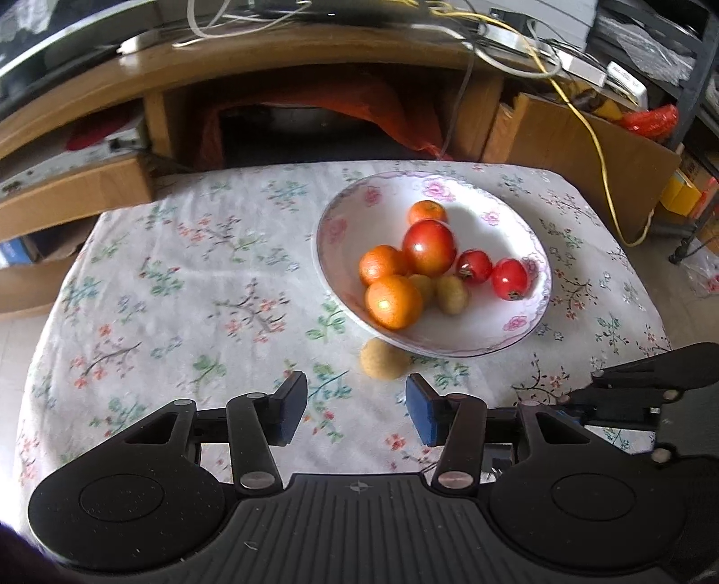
Prompt: Measure the straight-line distance from the white flowered bowl seen at (x=321, y=233) to the wooden TV stand seen at (x=286, y=61). In centimeters, please.
Response: 17.7

Prompt: Let me check the distance from pixel (x=188, y=65) to pixel (x=480, y=330). In centimeters, please.
Response: 32.9

Prompt: What's the depth to the wooden TV stand seen at (x=286, y=61) in centimeters?
Response: 24.5

Prompt: Report the depth value at pixel (x=480, y=330). In centimeters, please.
Response: 22.2

Prompt: how far away is pixel (x=501, y=485) from the camera in this shot
In centimeters, please.
Response: 5.5

Prompt: What's the distance to the white flowered bowl seen at (x=321, y=233) from the camera position in centimeters?
Response: 23.6

Prompt: Work out how far pixel (x=415, y=258) is from the camera's viewpoint. In centimeters, please.
Response: 23.2

Prompt: Which one's further back, pixel (x=237, y=96) or pixel (x=320, y=40)?
Response: pixel (x=237, y=96)

